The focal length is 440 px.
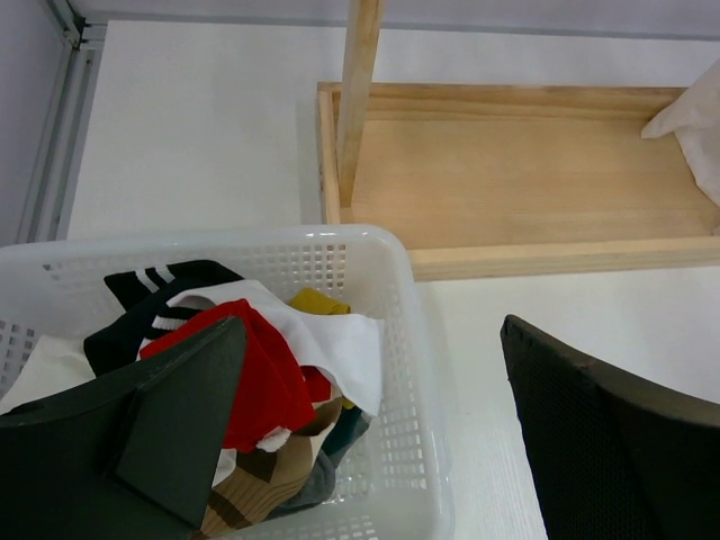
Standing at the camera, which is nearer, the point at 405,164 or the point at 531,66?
the point at 405,164

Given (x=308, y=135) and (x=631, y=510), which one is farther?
(x=308, y=135)

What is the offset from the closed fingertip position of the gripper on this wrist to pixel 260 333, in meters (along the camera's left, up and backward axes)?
(0.076, -0.025, -0.163)

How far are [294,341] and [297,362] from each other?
21mm

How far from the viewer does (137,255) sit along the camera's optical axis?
1.169 ft

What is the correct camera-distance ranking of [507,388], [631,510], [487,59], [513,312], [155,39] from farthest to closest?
[487,59] → [155,39] → [513,312] → [507,388] → [631,510]

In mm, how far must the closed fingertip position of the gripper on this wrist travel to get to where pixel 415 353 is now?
202

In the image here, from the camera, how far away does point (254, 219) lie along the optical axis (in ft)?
1.599

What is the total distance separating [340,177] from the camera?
0.450m

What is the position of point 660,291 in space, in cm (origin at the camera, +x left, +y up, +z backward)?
(-34.4, -2.5, -50.7)

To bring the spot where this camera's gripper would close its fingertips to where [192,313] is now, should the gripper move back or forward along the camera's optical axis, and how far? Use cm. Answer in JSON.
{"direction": "forward", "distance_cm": 17.0}

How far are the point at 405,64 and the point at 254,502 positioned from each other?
1.829ft

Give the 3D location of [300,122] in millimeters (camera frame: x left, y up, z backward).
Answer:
(81, 186, -548)

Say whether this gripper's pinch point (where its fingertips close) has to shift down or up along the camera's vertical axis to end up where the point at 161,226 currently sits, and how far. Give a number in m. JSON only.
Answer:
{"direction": "up", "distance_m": 0.067}

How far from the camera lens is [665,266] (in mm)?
512

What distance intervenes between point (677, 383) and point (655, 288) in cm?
10.9

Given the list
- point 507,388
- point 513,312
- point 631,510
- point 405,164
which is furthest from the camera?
point 405,164

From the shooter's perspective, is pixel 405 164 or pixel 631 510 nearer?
pixel 631 510

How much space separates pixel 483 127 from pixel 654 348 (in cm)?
33.1

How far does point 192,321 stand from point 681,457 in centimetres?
27.9

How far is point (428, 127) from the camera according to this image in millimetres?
560

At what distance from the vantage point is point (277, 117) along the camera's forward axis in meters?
0.547

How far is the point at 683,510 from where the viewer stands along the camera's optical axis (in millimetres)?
63

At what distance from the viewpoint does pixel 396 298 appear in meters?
0.366

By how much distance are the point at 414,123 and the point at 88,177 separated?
15.31 inches

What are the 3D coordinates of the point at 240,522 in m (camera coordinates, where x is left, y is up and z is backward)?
(0.094, -0.189, -0.326)

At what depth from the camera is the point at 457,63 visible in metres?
0.621
